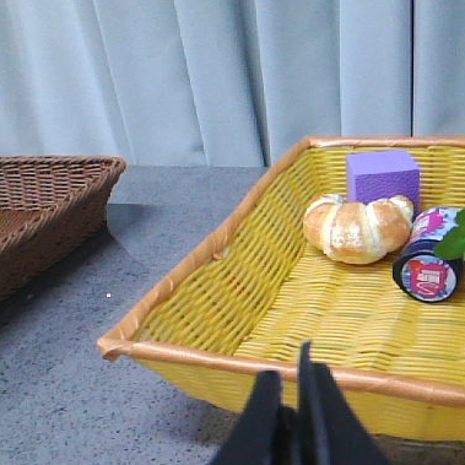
How much jaw opening does the bread roll require? Use centimetres.
5.1 centimeters
If you measured from the camera, would the brown wicker basket seen at (19,212) or the purple block be closer?
The purple block
